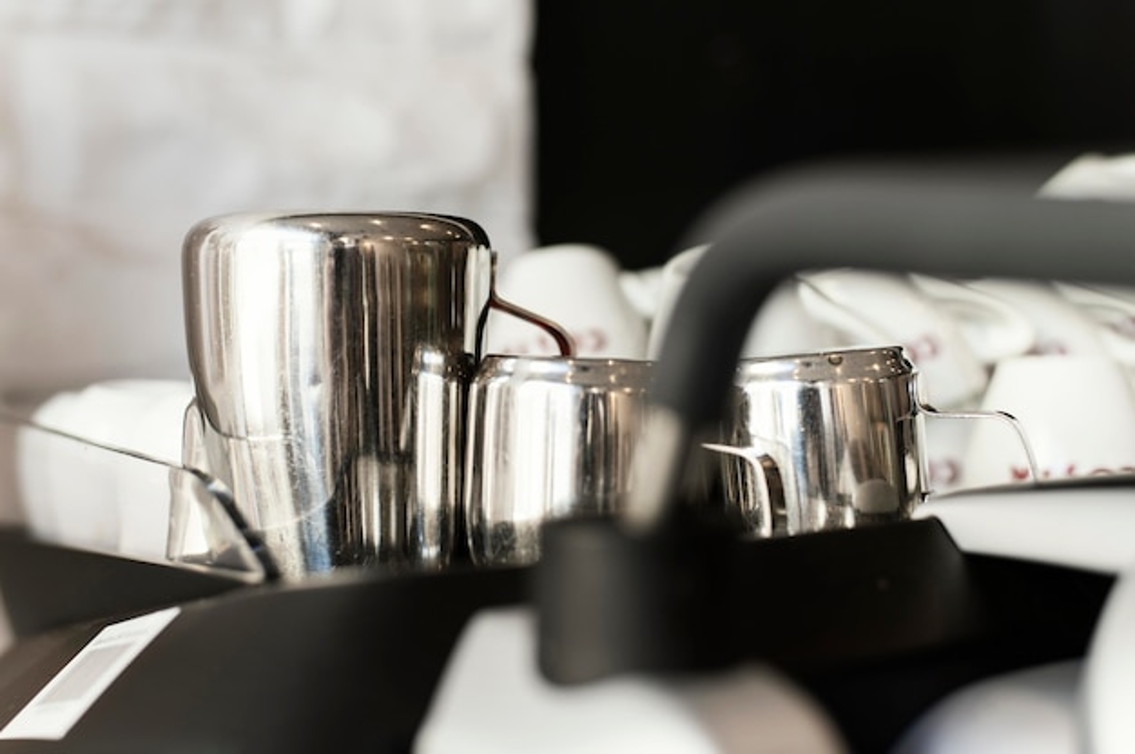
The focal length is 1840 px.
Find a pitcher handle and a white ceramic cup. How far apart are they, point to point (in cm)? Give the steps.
Pitcher handle: pixel (999, 417), depth: about 59.9 cm
White ceramic cup: pixel (898, 325), depth: about 72.2 cm
Gap across the image: about 3.5 cm
Depth gap = 72.2 - 59.9 = 12.3 cm
Straight-line distance = sqrt(gap across the image^2 + depth gap^2) = sqrt(3.5^2 + 12.3^2) = 12.8 cm
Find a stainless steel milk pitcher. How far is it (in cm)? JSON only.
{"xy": [339, 376], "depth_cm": 51.7}
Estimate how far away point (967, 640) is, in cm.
40.4
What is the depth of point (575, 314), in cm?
74.2
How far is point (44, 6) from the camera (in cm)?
87.4
